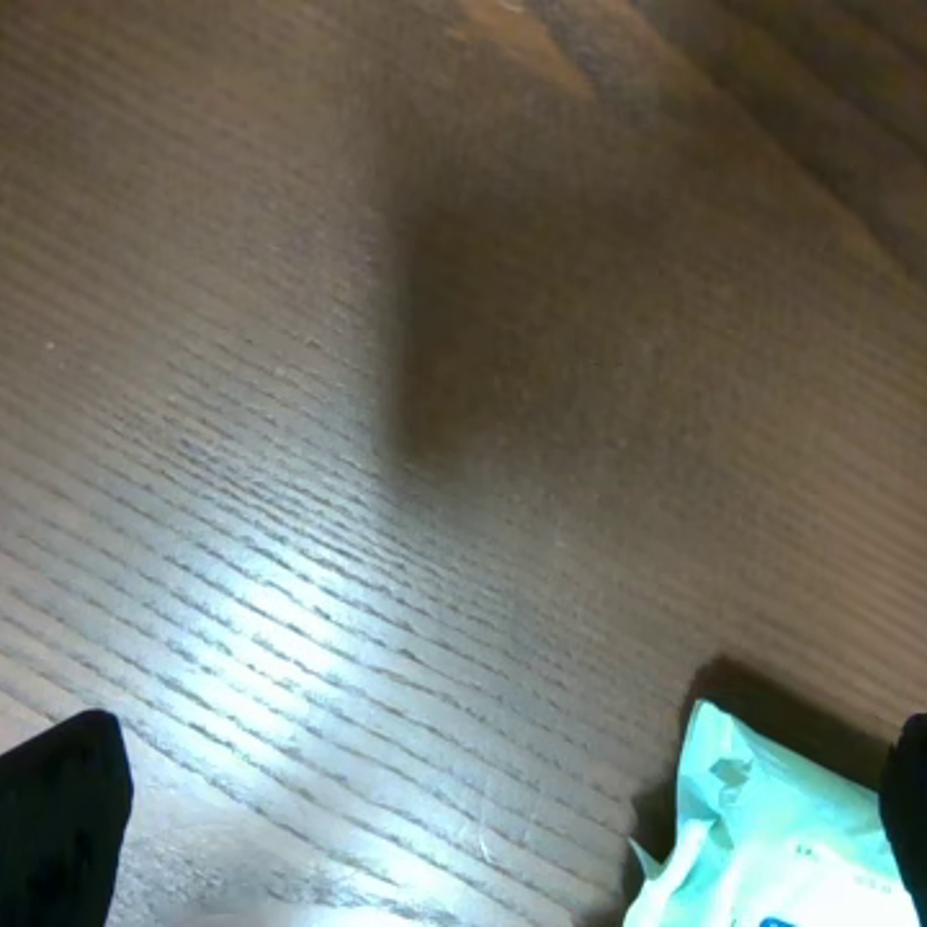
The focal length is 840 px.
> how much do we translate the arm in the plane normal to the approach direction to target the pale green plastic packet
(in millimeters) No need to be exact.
63 right, then 86 down
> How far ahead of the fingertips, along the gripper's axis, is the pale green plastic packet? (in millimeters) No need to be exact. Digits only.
55
